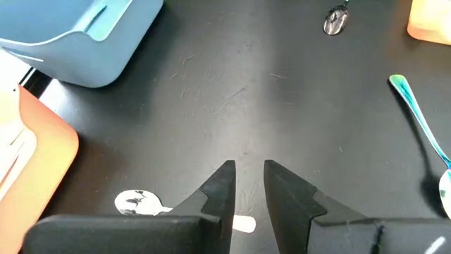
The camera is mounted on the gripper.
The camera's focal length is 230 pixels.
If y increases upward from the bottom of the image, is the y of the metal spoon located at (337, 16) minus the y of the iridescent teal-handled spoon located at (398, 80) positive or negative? positive
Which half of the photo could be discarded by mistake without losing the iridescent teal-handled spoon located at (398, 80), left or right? left
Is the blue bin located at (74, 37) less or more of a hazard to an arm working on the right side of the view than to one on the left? less
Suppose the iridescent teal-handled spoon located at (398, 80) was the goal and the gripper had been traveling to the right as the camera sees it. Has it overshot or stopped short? stopped short
